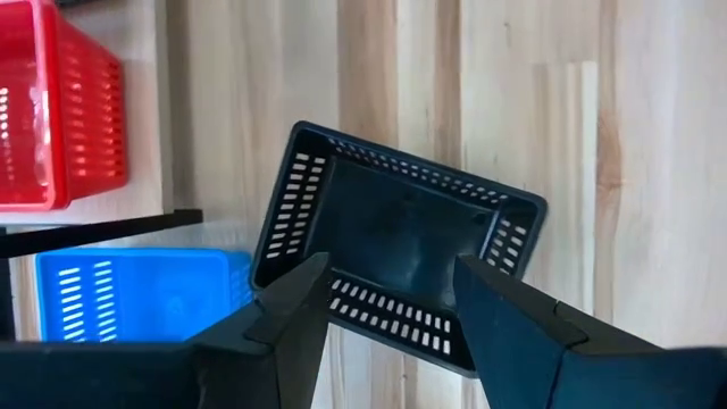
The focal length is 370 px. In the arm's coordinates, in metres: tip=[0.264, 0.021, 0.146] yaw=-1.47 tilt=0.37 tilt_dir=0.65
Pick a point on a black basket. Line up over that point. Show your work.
Black basket: pixel (397, 245)
Spot straight below the gripper: (424, 225)
Offset right in the picture: about -0.020 m
Offset up in the picture: about -0.016 m
Picture right, in the arm's axes = (cos(yaw), sin(yaw)) = (cos(-1.47), sin(-1.47)) = (0.101, -0.995)
Picture up, in the arm's axes = (-sin(yaw), cos(yaw)) = (0.995, 0.101)
Move = offset right * picture right + offset up * picture up = -0.020 * (0.101, -0.995) + (-0.016) * (0.995, 0.101) = (-0.018, 0.018) m
Goal = tip + move = (0.264, 0.021) + (-0.018, 0.018) = (0.246, 0.039) m
Length of the move = sqrt((-0.018)^2 + 0.018^2) = 0.025 m
Lined up before moving (within 0.02 m)? 0.025 >= 0.02, so no
